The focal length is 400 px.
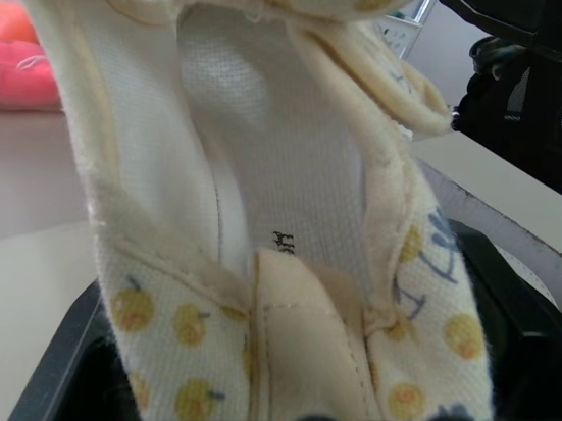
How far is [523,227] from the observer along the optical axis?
0.988 feet

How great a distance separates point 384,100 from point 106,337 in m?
0.058

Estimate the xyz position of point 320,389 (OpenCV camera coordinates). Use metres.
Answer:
(0.006, 0.028, 0.062)

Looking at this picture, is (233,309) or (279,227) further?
(279,227)

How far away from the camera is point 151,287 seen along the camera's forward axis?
0.179 feet

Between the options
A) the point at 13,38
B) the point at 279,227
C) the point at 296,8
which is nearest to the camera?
the point at 296,8

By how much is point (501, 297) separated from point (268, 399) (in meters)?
0.040

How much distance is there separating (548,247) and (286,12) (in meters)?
0.307

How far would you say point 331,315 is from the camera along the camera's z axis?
0.220 feet

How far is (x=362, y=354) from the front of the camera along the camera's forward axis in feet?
0.212

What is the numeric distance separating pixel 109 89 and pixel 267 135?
0.036m

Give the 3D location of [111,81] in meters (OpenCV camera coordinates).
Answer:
(-0.026, -0.020, 0.061)

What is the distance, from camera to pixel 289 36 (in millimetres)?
67

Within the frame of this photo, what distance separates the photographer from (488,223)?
1.001ft

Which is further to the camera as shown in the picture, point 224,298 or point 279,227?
point 279,227

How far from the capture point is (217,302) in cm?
6.3

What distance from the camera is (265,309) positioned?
0.068m

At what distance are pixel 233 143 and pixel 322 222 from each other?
2.8 centimetres

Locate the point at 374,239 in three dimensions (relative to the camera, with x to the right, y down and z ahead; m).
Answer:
(0.015, 0.005, 0.066)

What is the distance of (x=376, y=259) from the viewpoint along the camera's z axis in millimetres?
66

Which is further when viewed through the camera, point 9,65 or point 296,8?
point 9,65

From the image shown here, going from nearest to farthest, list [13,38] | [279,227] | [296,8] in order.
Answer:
[296,8] → [279,227] → [13,38]
